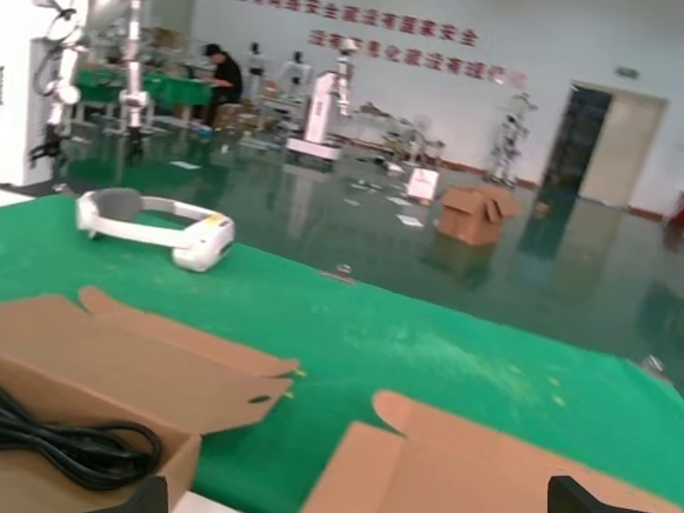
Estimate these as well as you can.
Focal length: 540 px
Along the camera's viewing axis, the point at (418, 65) is 635 cm out.
In this photo, of the point at (39, 6) and the point at (219, 400), the more distant one is the point at (39, 6).
Along the camera's viewing axis, the point at (561, 151) is 613 cm out.
